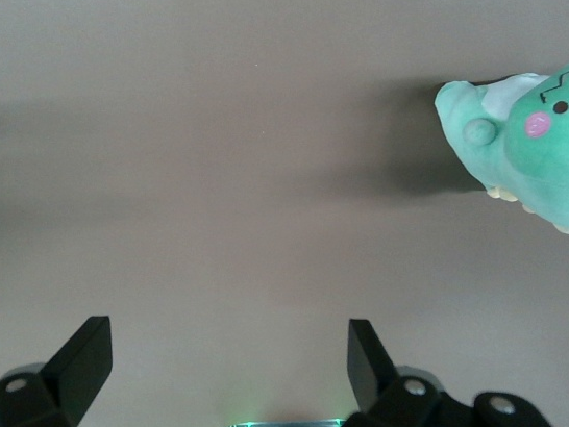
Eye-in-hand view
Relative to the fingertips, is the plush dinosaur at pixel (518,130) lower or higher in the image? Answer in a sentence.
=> The plush dinosaur at pixel (518,130) is higher in the image.
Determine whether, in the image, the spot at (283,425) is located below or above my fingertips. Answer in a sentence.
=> In the image, the spot at (283,425) is below the fingertips.
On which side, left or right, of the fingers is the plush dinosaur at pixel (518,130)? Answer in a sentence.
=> Measured against the claw, the plush dinosaur at pixel (518,130) lies right.
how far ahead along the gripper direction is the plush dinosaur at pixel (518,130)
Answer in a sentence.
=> Counting only the direction the gripper points, the plush dinosaur at pixel (518,130) is ahead of the jaw tips by 13.7 cm.
